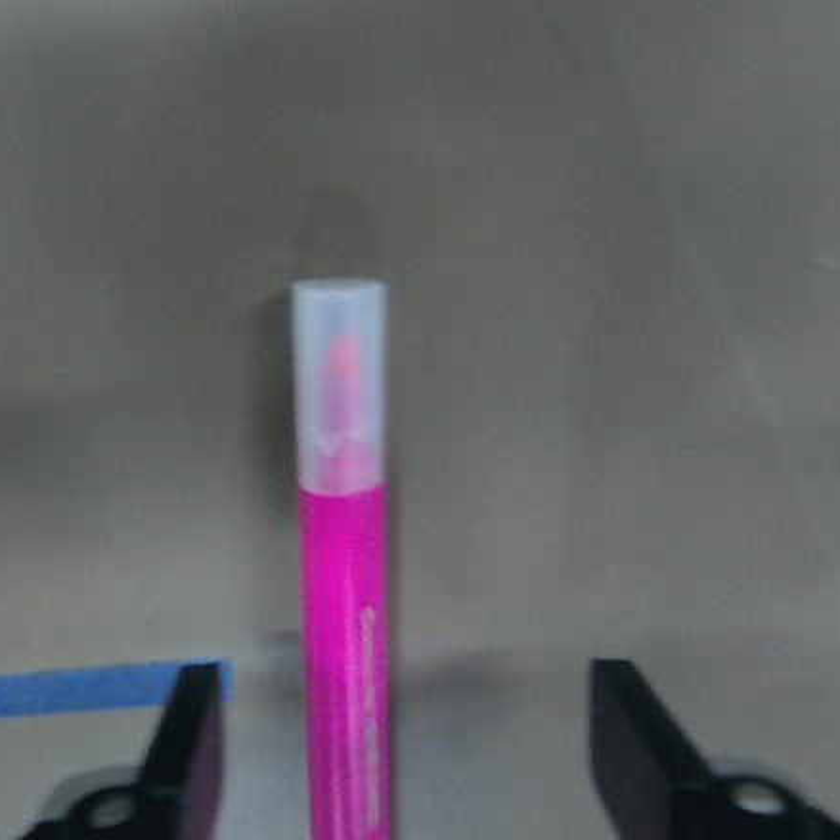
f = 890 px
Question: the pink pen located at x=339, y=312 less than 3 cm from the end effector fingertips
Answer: no

